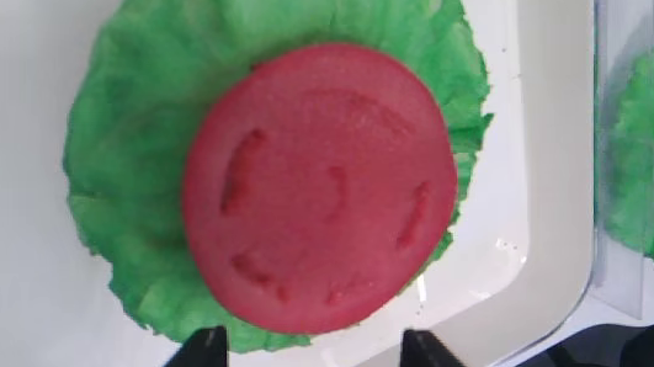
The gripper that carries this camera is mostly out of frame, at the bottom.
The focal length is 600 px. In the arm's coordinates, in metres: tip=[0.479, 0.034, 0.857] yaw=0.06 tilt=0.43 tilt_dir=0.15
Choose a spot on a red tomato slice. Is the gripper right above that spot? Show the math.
Red tomato slice: at (322, 186)
Spot straight below the gripper: (245, 271)
Offset right in the picture ≈ 0.020 m
Offset up in the picture ≈ 0.021 m
Picture right, in the arm's axes = (cos(yaw), sin(yaw)) = (cos(0.06), sin(0.06)) = (0.998, 0.060)
Picture up, in the arm's axes = (-sin(yaw), cos(yaw)) = (-0.060, 0.998)
Move = offset right * picture right + offset up * picture up = 0.020 * (0.998, 0.060) + 0.021 * (-0.060, 0.998) = (0.019, 0.022) m
Goal = tip + move = (0.479, 0.034) + (0.019, 0.022) = (0.498, 0.056) m
Length of the move = sqrt(0.019^2 + 0.022^2) = 0.029 m
Lined up (within 0.02 m)? 0.029 >= 0.02, so no
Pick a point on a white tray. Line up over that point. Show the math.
White tray: at (14, 192)
Spot straight below the gripper: (245, 271)
Offset right in the picture ≈ -0.052 m
Offset up in the picture ≈ 0.020 m
Picture right, in the arm's axes = (cos(yaw), sin(yaw)) = (cos(0.06), sin(0.06)) = (0.998, 0.060)
Picture up, in the arm's axes = (-sin(yaw), cos(yaw)) = (-0.060, 0.998)
Move = offset right * picture right + offset up * picture up = -0.052 * (0.998, 0.060) + 0.020 * (-0.060, 0.998) = (-0.053, 0.017) m
Goal = tip + move = (0.479, 0.034) + (-0.053, 0.017) = (0.426, 0.051) m
Length of the move = sqrt((-0.053)^2 + 0.017^2) = 0.056 m
Lined up already (within 0.02 m)? 0.056 >= 0.02, so no
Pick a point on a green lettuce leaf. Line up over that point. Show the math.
Green lettuce leaf: at (149, 107)
Spot straight below the gripper: (245, 271)
Offset right in the picture ≈ -0.019 m
Offset up in the picture ≈ 0.043 m
Picture right, in the arm's axes = (cos(yaw), sin(yaw)) = (cos(0.06), sin(0.06)) = (0.998, 0.060)
Picture up, in the arm's axes = (-sin(yaw), cos(yaw)) = (-0.060, 0.998)
Move = offset right * picture right + offset up * picture up = -0.019 * (0.998, 0.060) + 0.043 * (-0.060, 0.998) = (-0.022, 0.042) m
Goal = tip + move = (0.479, 0.034) + (-0.022, 0.042) = (0.457, 0.076) m
Length of the move = sqrt((-0.022)^2 + 0.042^2) = 0.047 m
Lined up already (within 0.02 m)? 0.047 >= 0.02, so no
